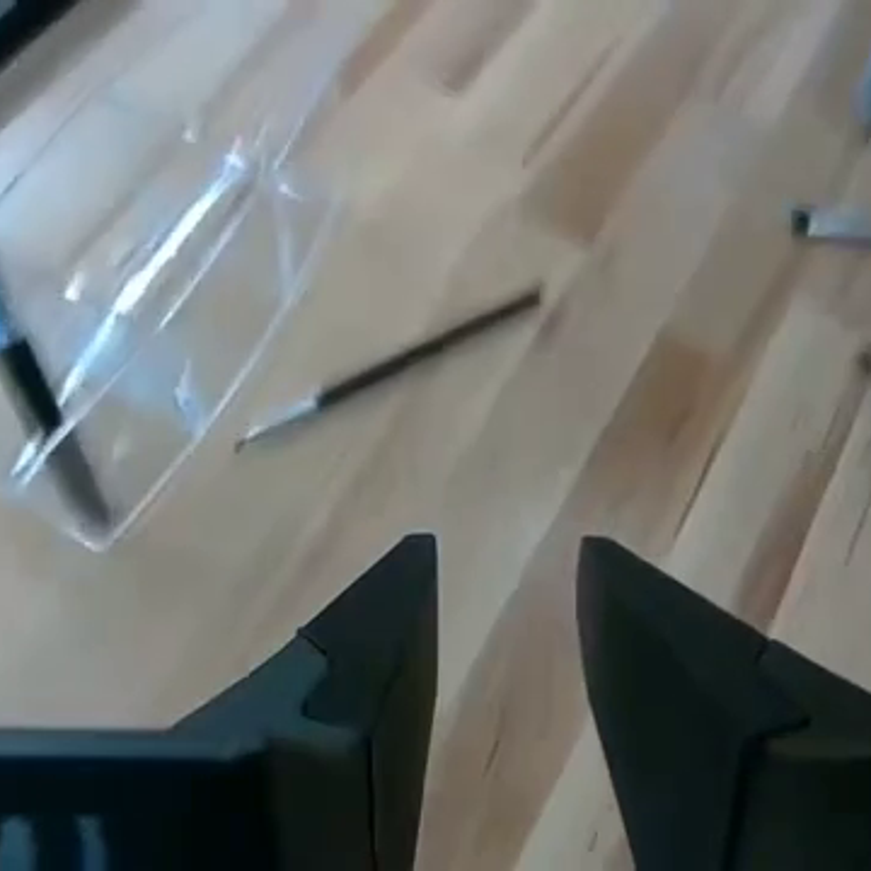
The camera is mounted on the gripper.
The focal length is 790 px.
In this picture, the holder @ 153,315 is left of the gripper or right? Left.
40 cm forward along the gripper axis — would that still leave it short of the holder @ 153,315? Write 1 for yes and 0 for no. 0
